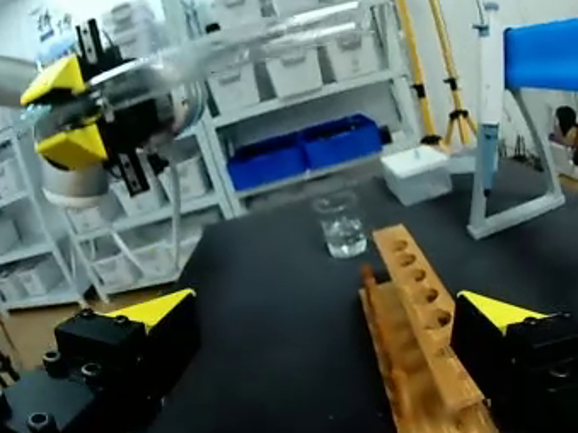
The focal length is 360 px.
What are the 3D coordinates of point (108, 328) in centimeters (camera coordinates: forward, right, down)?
(7.3, -4.2, 2.7)

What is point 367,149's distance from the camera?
1873 millimetres

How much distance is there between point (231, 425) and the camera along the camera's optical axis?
0.972ft

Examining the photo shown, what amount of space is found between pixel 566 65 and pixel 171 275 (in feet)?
7.523

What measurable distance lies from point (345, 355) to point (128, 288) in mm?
2291

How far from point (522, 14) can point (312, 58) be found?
6.114ft

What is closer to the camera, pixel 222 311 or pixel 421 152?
pixel 222 311

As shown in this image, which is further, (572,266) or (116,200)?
(116,200)

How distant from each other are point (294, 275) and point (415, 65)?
5.127 ft

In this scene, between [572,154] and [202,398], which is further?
[572,154]

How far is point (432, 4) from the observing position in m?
1.711

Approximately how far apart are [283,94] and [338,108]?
0.706 meters

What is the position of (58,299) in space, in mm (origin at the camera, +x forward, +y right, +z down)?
(2351, -1805, 694)

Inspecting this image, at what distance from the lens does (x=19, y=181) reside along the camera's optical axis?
204.5 cm

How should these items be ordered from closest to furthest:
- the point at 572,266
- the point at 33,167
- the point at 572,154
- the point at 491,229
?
the point at 572,266, the point at 491,229, the point at 572,154, the point at 33,167

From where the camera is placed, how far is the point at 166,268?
2.196 meters

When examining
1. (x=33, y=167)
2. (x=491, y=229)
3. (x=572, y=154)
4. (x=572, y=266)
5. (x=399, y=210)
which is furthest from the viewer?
(x=33, y=167)

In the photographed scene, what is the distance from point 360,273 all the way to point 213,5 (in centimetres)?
184.8

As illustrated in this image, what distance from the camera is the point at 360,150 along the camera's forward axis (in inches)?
73.78

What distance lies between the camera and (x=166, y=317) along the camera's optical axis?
0.289 ft

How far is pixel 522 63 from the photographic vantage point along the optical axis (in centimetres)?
29.6

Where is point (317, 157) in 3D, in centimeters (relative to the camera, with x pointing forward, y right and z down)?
(187.5, 15.2, -31.0)

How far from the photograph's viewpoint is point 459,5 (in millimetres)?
2036
